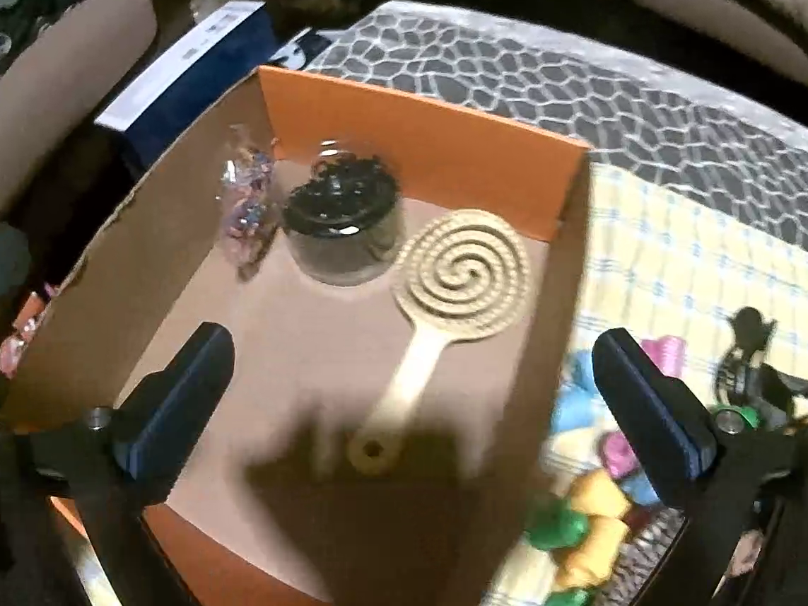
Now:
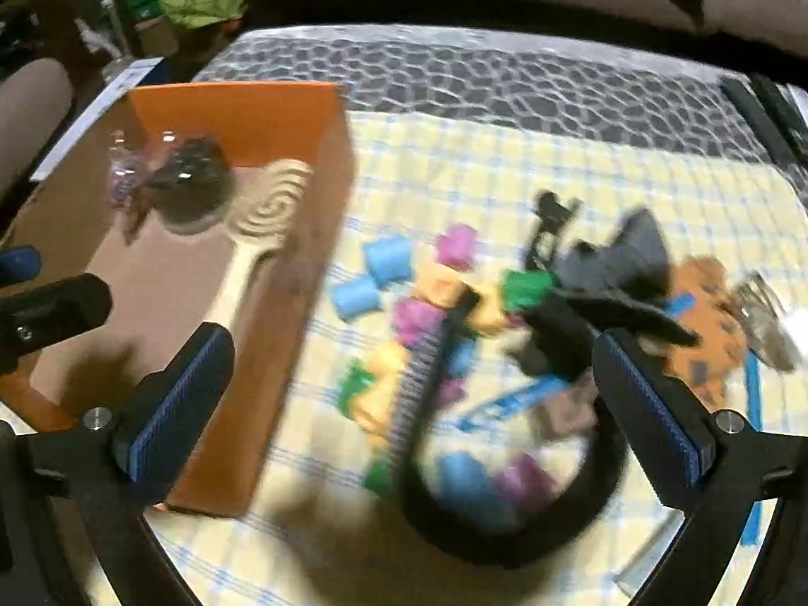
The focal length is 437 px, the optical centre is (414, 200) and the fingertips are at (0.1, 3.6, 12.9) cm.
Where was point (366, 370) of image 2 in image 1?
[575, 508]
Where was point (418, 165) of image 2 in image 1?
[624, 241]
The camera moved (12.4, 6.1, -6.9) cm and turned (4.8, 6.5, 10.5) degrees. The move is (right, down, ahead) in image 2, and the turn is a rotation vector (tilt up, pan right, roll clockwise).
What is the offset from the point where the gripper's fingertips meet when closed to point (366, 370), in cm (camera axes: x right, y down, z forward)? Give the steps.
Same point in image 1: (575, 508)
Lens distortion: too large to triangulate
Depth ≈ 24.3 cm
Right of the camera ≈ -2.8 cm
Down from the camera ≈ 10.0 cm
From the fingertips = (right, down, depth) - fingertips = (-2.8, 10.0, 24.3) - (0.1, 3.6, 12.9) = (-2.9, 6.4, 11.4) cm
Between the fingers? no
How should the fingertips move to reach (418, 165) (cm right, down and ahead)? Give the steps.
Same point in image 1: (624, 241)
Lens distortion: too large to triangulate
Depth ≈ 38.2 cm
Right of the camera = (x - centre x) · depth / focal length = (418 - 414) · 38.2 / 437 = 0.3 cm
Down from the camera = (y - centre y) · depth / focal length = (165 - 200) · 38.2 / 437 = -3.1 cm
From the fingertips = (right, down, depth) - fingertips = (0.3, -3.1, 38.2) - (0.1, 3.6, 12.9) = (0.2, -6.7, 25.3) cm
Between the fingers? no
